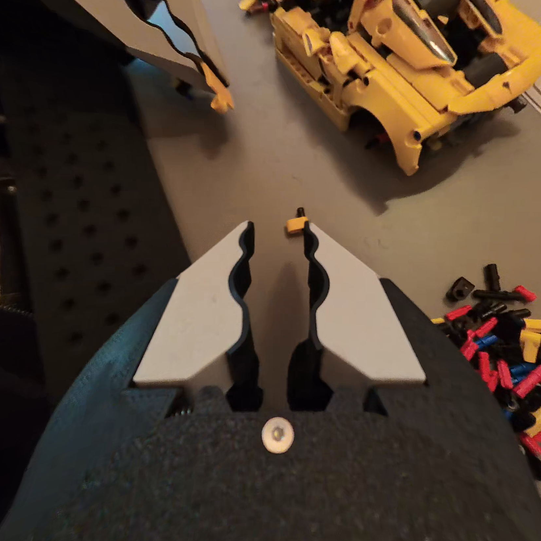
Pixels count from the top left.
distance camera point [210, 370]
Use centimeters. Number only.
6.8
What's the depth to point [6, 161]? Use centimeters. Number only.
26.2
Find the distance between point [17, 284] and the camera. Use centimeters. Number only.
23.3
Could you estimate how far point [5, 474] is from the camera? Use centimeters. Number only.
15.5
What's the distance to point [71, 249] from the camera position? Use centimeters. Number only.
18.0
